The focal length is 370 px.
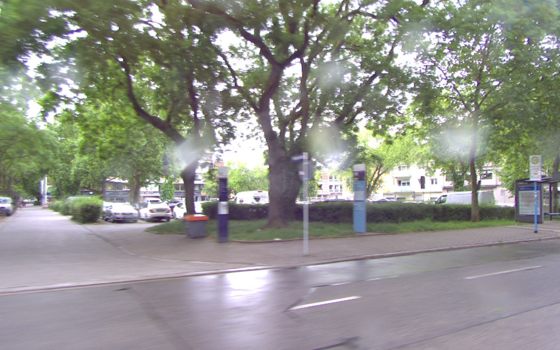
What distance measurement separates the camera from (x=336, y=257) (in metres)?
9.88

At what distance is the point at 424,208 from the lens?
21.7m

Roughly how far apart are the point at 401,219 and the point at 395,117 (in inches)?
584

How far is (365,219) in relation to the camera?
19.1m

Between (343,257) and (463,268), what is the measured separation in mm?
2909

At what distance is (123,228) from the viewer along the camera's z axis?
18531 mm

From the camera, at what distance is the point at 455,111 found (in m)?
25.0

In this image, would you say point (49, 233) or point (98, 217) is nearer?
point (49, 233)

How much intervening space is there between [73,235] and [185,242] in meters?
6.60

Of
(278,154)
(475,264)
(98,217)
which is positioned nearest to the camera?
(475,264)

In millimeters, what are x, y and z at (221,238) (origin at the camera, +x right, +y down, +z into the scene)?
(-2009, 2082, 12597)

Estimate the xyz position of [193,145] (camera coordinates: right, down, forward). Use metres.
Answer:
(-4.37, -1.44, 18.64)

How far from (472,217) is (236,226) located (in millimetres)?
15316

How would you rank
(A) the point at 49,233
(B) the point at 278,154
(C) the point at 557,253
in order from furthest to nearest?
(A) the point at 49,233 > (B) the point at 278,154 > (C) the point at 557,253

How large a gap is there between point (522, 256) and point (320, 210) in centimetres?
1091

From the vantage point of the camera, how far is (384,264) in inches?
339

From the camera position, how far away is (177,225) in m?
16.6

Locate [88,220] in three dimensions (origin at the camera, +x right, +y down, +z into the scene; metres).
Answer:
(-12.62, 2.91, 23.94)

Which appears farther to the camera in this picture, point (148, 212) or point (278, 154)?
point (148, 212)

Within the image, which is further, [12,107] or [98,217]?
[98,217]

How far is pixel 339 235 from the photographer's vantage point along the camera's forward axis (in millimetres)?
14032

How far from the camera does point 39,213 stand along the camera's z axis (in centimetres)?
3467

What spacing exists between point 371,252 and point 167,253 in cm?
577
